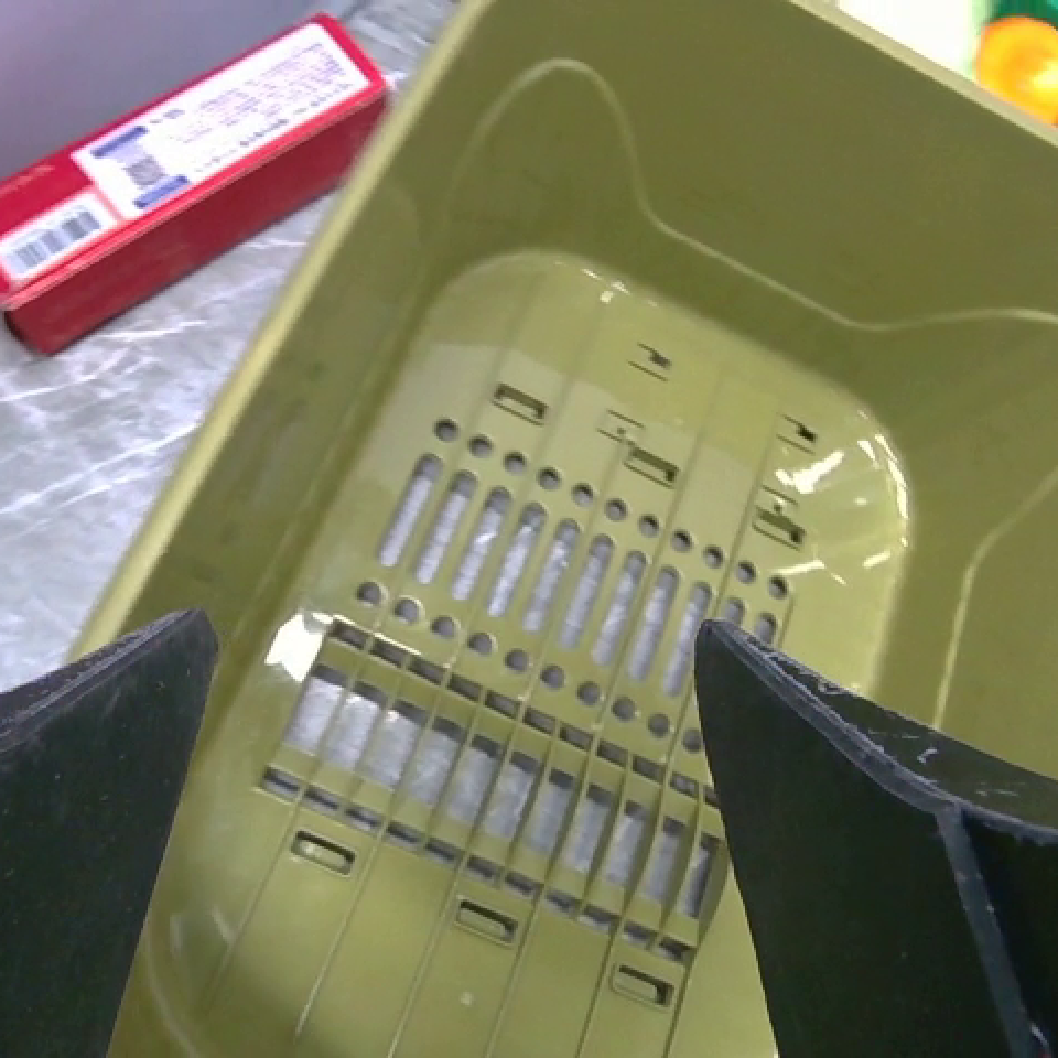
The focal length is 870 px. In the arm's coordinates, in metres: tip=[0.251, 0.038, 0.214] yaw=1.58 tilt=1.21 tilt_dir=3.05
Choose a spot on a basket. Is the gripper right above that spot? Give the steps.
Basket: pixel (695, 309)
Where the gripper would land: (346, 730)
Error right in the image ≈ 0.144 m
Error up in the image ≈ 0.189 m
Image right, in the arm's axes = (cos(yaw), sin(yaw)) = (cos(1.58), sin(1.58)) = (-0.009, 1.000)
Image up, in the arm's axes = (-sin(yaw), cos(yaw)) = (-1.000, -0.009)
Move = error right * image right + error up * image up = 0.144 * (-0.009, 1.000) + 0.189 * (-1.000, -0.009) = (-0.190, 0.142) m
New position = tip + move = (0.251, 0.038) + (-0.190, 0.142) = (0.061, 0.180) m
Length of the move = sqrt((-0.190)^2 + 0.142^2) = 0.237 m
Lined up (within 0.02 m)? 0.237 >= 0.02, so no
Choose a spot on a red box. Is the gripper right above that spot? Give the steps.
Red box: pixel (98, 225)
Where the gripper would land: (346, 730)
Error right in the image ≈ -0.108 m
Error up in the image ≈ 0.185 m
Image right, in the arm's axes = (cos(yaw), sin(yaw)) = (cos(1.58), sin(1.58)) = (-0.009, 1.000)
Image up, in the arm's axes = (-sin(yaw), cos(yaw)) = (-1.000, -0.009)
Move = error right * image right + error up * image up = -0.108 * (-0.009, 1.000) + 0.185 * (-1.000, -0.009) = (-0.184, -0.110) m
New position = tip + move = (0.251, 0.038) + (-0.184, -0.110) = (0.067, -0.072) m
Length of the move = sqrt((-0.184)^2 + (-0.110)^2) = 0.214 m
Lined up (within 0.02 m)? 0.214 >= 0.02, so no
